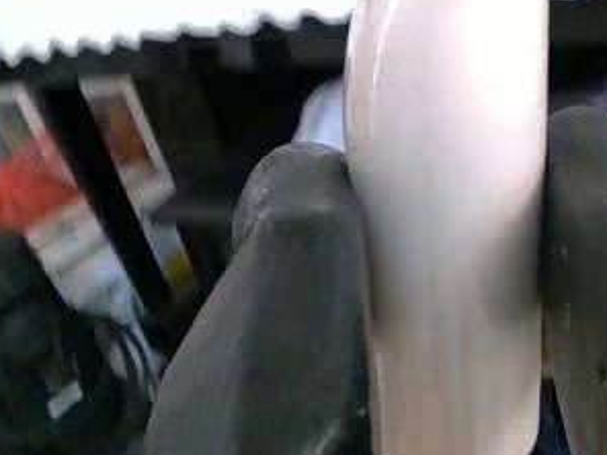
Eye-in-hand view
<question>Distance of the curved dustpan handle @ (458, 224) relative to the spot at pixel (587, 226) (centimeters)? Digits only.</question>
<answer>1.3</answer>
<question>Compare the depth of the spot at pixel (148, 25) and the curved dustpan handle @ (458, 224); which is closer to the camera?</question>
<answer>curved dustpan handle @ (458, 224)</answer>
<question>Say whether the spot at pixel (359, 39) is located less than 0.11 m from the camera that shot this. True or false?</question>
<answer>true</answer>
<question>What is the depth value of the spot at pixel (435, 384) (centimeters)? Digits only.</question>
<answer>9.6</answer>
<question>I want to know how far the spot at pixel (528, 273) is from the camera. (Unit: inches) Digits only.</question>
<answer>3.5</answer>
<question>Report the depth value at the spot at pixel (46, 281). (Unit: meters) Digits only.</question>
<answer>1.153</answer>
